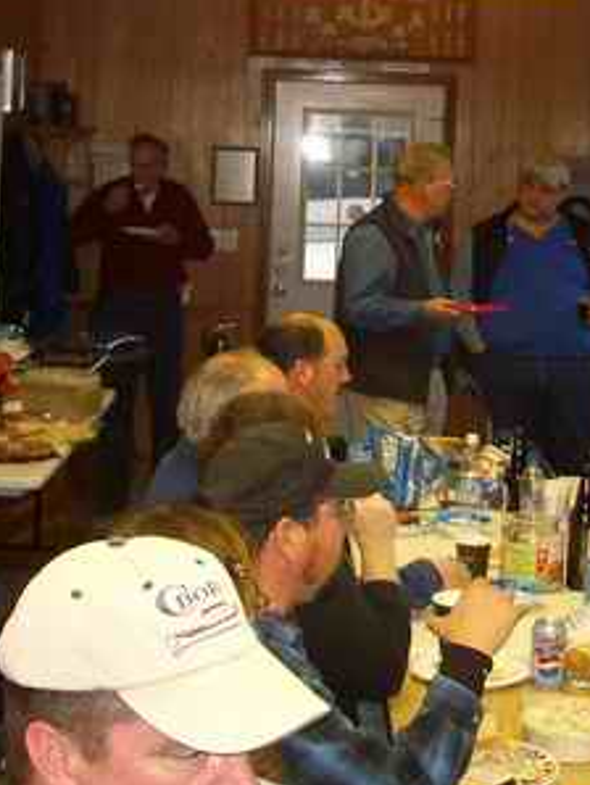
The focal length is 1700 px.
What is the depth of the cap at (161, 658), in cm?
125.5
